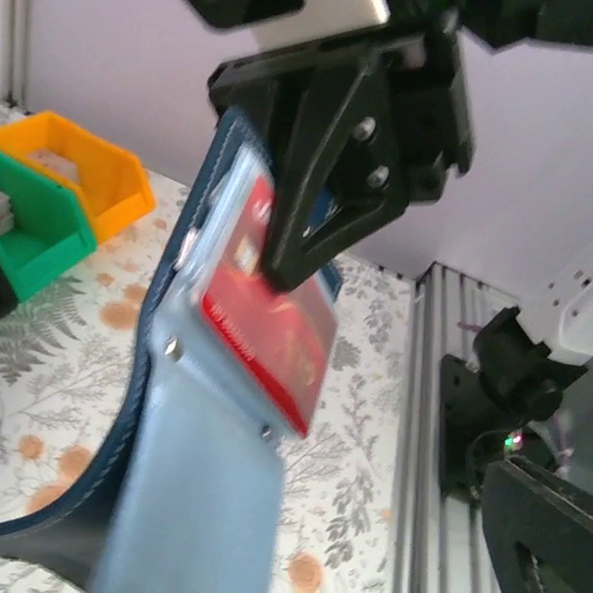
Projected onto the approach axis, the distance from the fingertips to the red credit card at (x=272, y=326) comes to 88mm.
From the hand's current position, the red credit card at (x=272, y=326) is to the right.
